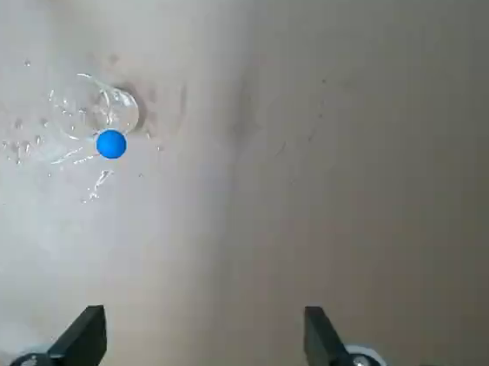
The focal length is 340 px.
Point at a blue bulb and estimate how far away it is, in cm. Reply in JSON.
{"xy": [112, 142], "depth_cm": 39.6}
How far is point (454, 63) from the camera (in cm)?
51.9
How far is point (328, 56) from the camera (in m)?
0.54
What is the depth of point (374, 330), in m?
0.59
